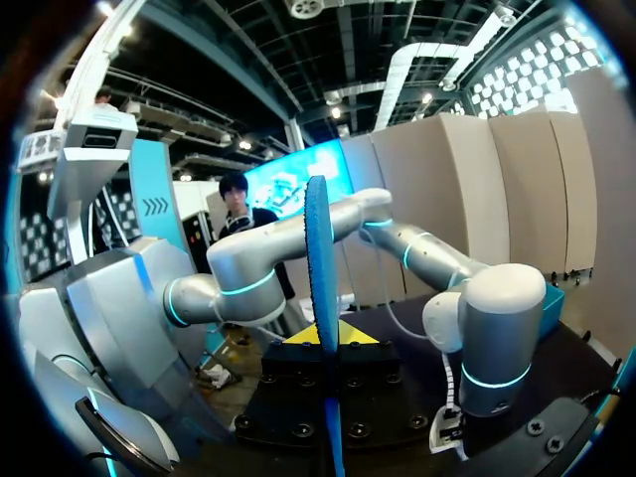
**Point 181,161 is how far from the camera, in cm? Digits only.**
420

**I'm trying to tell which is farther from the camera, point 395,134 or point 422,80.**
point 422,80

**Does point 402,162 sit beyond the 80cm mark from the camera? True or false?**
true

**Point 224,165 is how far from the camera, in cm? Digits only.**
501

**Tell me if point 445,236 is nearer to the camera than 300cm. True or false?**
true

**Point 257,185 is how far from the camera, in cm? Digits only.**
182

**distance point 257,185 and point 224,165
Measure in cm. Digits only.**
428

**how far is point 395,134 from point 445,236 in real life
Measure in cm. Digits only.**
102

